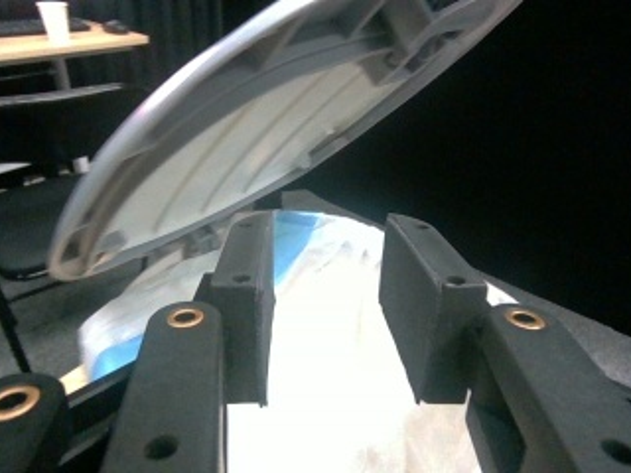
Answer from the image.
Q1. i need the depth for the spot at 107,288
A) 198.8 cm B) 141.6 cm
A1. B) 141.6 cm

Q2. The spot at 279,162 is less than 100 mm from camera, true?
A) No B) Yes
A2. A) No

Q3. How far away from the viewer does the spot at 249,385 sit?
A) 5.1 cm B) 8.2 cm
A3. B) 8.2 cm

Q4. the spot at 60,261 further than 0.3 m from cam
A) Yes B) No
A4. B) No

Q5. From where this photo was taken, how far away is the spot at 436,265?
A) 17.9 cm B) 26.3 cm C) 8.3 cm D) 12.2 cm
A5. C) 8.3 cm

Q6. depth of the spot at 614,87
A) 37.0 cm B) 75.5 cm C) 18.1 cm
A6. B) 75.5 cm

